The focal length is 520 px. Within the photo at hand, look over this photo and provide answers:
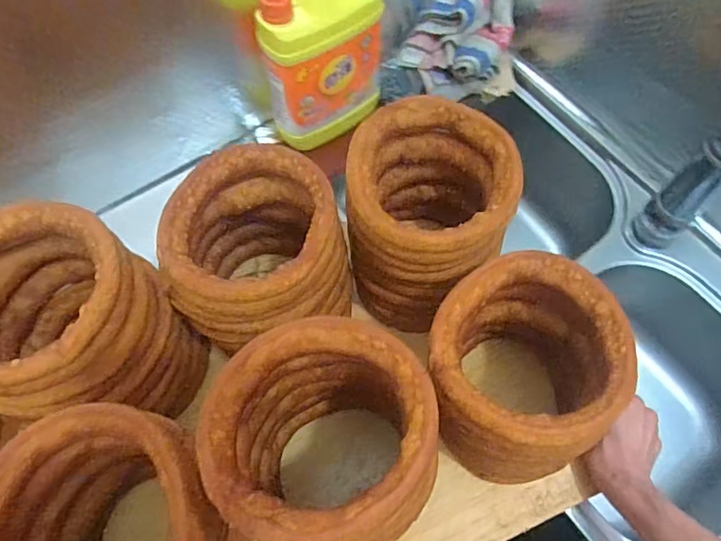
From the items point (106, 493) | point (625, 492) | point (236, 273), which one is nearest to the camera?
point (625, 492)

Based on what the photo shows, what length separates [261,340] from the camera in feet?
1.201

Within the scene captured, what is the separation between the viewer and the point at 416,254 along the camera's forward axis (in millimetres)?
451

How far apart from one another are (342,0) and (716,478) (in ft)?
2.576

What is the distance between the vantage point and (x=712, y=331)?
69.7 centimetres

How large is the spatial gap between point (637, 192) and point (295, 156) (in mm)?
496

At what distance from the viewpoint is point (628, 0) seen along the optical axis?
700mm

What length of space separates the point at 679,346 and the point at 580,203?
0.257 m

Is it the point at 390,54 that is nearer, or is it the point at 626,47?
the point at 626,47

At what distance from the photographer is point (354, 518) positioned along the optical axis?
0.308 meters

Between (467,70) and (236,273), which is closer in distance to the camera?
(236,273)

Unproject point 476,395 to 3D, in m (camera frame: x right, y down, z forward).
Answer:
(0.084, 0.090, 0.373)

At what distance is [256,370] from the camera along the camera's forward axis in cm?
36.4

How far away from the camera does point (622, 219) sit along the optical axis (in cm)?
71.0

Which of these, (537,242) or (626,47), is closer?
(626,47)

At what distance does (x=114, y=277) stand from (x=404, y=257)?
238 millimetres

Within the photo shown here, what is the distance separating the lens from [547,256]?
0.418 m

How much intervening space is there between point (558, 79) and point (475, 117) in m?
0.380

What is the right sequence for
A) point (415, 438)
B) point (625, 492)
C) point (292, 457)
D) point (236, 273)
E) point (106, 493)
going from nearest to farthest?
1. point (415, 438)
2. point (625, 492)
3. point (106, 493)
4. point (292, 457)
5. point (236, 273)

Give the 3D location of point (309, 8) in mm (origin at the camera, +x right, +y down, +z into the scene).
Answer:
(-54, -281, 578)

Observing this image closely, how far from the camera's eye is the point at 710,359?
70.4 centimetres

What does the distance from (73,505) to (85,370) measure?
0.121 m

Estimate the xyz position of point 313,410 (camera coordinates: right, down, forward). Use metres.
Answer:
(-0.048, 0.144, 0.536)
